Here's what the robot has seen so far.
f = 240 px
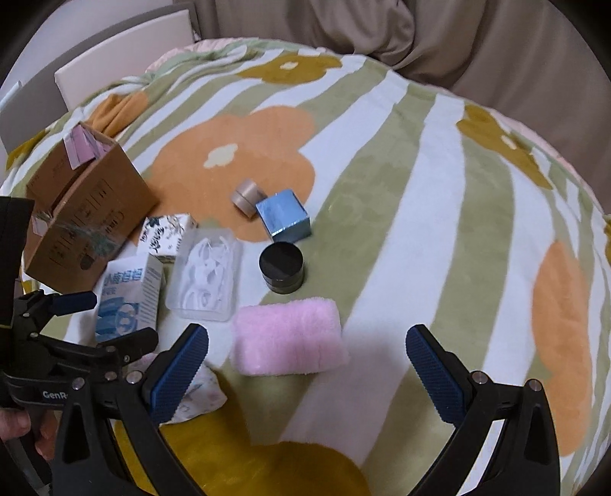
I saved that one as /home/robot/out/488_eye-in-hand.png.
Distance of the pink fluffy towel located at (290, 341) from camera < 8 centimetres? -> no
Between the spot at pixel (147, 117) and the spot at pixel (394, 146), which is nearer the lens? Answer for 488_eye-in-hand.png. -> spot at pixel (394, 146)
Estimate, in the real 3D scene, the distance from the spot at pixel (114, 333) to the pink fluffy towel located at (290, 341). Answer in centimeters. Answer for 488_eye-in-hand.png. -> 15.4
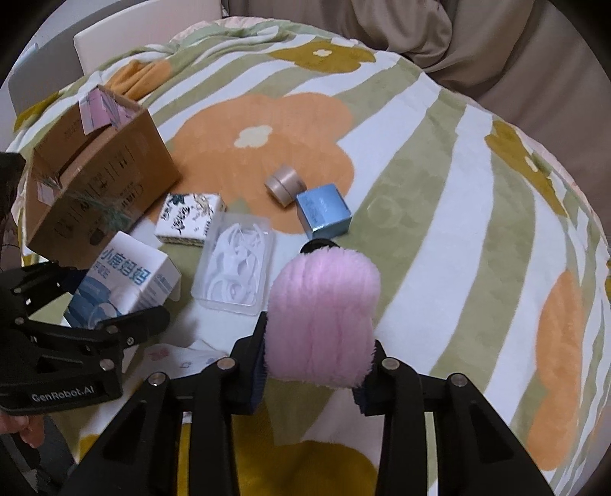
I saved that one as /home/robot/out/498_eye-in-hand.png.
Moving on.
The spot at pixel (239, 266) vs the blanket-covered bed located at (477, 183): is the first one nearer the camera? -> yes
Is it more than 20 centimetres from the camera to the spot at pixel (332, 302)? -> no
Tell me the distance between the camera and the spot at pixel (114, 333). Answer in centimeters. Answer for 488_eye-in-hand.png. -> 14.5
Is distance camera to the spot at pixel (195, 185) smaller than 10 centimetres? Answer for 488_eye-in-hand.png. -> no
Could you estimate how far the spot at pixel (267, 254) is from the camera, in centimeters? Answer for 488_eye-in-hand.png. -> 18.8
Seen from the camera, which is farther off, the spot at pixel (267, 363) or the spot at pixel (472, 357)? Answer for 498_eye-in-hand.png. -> spot at pixel (472, 357)
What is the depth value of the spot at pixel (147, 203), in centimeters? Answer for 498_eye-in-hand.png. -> 21.1
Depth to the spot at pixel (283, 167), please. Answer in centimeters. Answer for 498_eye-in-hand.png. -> 21.0
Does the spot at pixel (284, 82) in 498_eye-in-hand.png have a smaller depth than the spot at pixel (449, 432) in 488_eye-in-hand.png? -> no
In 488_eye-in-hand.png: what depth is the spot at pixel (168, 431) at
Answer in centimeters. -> 11.9
